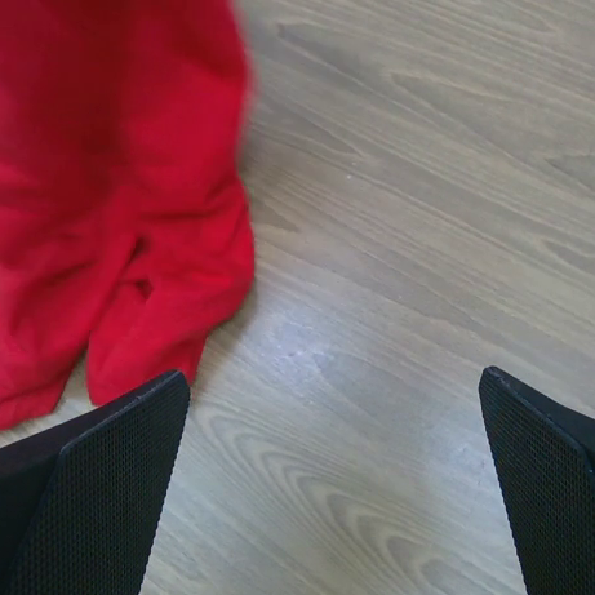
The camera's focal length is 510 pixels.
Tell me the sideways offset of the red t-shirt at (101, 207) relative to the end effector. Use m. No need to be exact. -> left: 0.15
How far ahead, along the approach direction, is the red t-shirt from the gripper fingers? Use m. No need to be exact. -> 0.17
